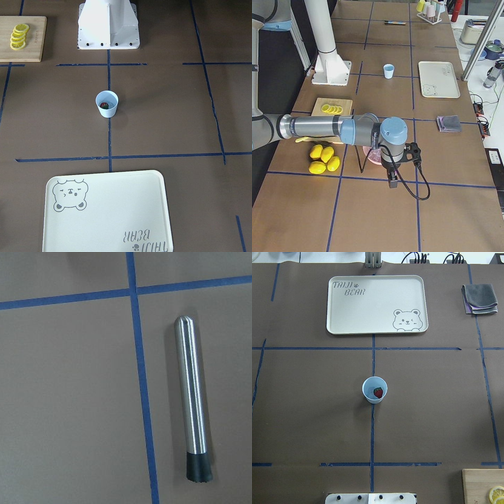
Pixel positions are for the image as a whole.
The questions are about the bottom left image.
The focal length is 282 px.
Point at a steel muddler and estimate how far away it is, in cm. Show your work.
Position in the image: (193, 401)
Opposite edges: (186, 316), (200, 482)
Span in pixels = sqrt((200 - 186)^2 + (482 - 316)^2) = 167 px
True span: about 21.6 cm
Distance from the camera = focal length * true span / span in pixels = 282 * 21.6 / 167 = 36.5 cm
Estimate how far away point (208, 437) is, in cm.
36.7
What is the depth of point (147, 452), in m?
0.37
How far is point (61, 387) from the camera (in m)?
0.37
